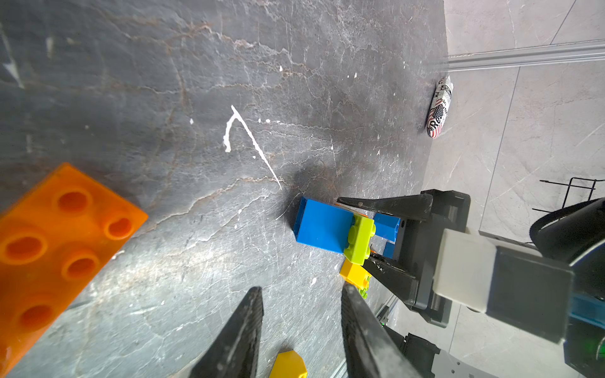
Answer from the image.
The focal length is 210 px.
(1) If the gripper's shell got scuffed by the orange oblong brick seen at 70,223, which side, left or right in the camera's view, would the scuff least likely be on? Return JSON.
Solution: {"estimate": "right"}
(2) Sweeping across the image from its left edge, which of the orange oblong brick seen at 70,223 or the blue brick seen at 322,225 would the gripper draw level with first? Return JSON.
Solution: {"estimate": "the orange oblong brick"}
